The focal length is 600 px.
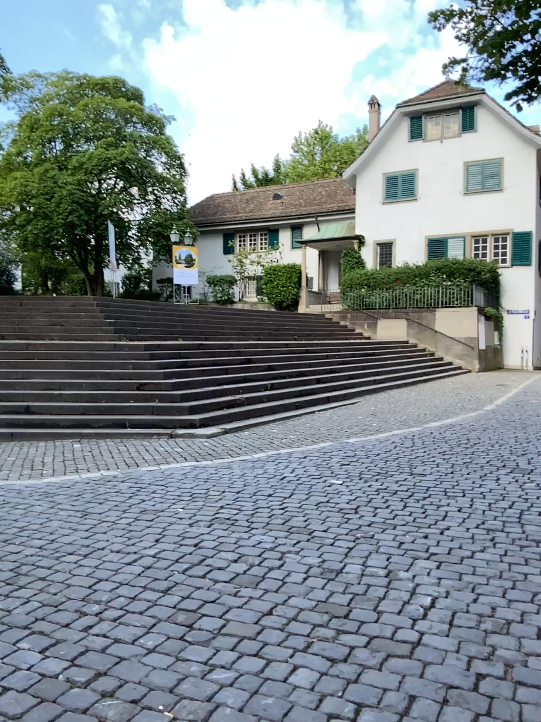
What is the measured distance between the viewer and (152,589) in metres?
3.31

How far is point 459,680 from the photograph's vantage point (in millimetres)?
2434

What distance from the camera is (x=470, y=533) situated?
13.5 ft

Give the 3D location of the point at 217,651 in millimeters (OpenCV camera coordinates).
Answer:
(-244, 1303, 2662)

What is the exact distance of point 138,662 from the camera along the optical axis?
2.59m

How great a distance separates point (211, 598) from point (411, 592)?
108 centimetres

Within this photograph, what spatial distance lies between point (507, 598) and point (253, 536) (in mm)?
1743

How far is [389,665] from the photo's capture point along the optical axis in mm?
2543

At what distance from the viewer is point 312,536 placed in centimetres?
420

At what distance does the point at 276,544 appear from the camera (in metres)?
4.02

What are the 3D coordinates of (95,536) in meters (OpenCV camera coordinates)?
(-1.25, 1.25, 4.23)

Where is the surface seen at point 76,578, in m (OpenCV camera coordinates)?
(-1.14, 1.28, 3.49)

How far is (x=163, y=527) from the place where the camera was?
4.43 m

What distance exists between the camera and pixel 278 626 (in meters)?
2.88
